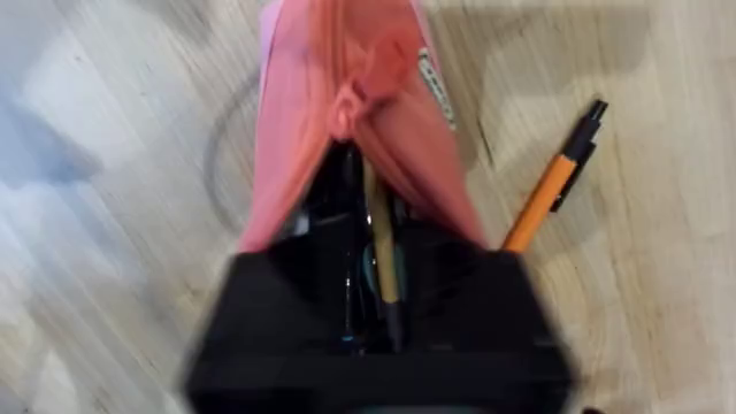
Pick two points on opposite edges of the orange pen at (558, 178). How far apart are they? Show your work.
Physical span ≈ 1.6 cm
Edge pixels: (546, 171), (571, 186)
Span in pixels = √((571 - 546)² + (186 - 171)²) = 29 px
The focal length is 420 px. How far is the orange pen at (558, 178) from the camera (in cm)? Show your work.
Distance = focal length × physical span / span in pixels = 420 × 1.6 / 29 = 23.2 cm
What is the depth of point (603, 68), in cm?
21.6
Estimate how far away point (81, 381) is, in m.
0.316
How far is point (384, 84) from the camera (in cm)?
16.6
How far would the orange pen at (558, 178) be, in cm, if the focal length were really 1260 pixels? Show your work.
Distance = focal length × physical span / span in pixels = 1260 × 1.6 / 29 = 69.5 cm
